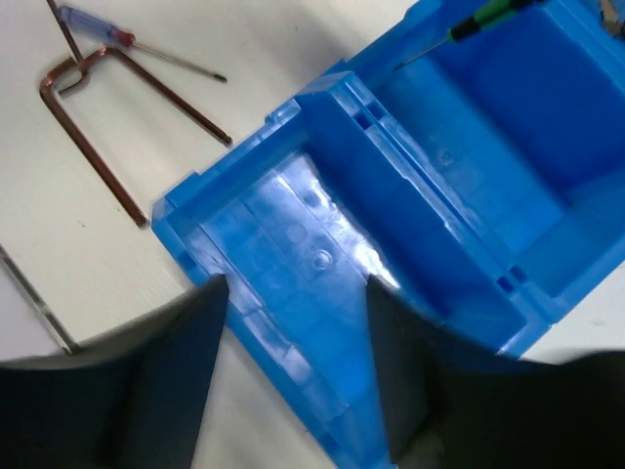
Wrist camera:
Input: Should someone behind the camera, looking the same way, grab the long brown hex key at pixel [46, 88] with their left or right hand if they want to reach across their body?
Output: right
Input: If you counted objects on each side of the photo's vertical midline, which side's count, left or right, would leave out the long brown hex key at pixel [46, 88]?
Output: right
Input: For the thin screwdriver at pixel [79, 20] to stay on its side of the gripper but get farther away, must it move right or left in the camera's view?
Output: left
